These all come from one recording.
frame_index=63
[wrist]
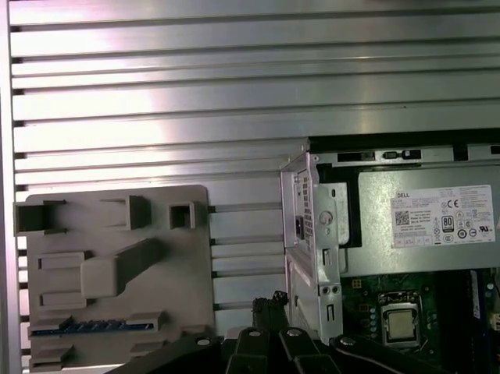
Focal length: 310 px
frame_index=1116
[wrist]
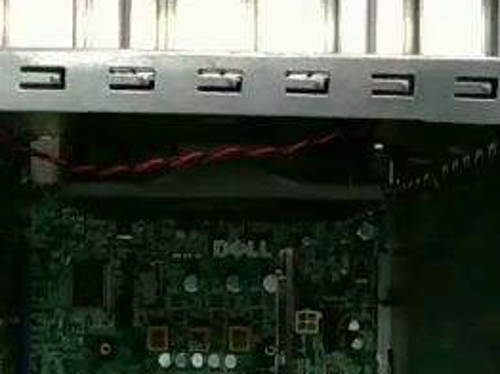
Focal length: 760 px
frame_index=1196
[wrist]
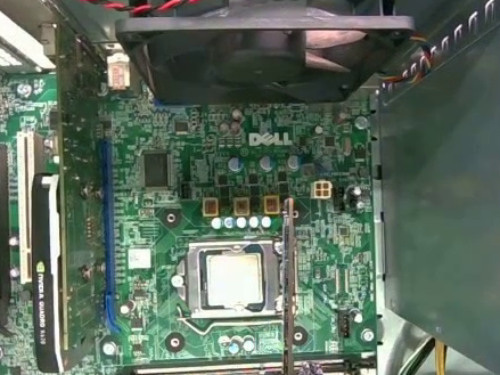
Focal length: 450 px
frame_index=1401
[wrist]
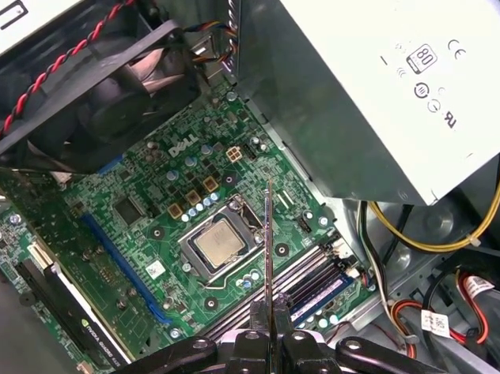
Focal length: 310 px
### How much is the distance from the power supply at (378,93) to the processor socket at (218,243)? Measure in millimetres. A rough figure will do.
176

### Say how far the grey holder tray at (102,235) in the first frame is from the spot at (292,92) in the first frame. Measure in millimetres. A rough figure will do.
290

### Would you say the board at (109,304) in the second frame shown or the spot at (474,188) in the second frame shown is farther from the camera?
board at (109,304) in the second frame shown

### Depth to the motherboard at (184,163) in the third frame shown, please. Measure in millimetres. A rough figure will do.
276

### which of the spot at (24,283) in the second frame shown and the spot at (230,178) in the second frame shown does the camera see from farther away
spot at (24,283) in the second frame shown

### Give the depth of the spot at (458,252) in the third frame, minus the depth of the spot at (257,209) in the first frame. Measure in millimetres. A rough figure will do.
-191

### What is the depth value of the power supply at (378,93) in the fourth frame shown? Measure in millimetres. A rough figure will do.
129

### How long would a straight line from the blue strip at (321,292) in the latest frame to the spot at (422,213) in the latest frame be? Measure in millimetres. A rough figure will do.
125

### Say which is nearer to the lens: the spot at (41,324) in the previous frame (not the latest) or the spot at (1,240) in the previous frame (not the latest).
spot at (41,324) in the previous frame (not the latest)

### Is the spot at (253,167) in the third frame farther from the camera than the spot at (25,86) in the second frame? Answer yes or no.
yes

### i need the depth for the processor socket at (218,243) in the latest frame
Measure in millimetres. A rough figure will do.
260

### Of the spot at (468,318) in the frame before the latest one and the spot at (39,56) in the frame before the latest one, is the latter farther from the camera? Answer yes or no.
yes

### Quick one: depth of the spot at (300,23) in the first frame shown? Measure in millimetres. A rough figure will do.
387

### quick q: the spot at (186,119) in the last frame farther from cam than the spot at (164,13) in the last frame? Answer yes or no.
yes

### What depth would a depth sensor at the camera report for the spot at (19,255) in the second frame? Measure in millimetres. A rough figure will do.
324

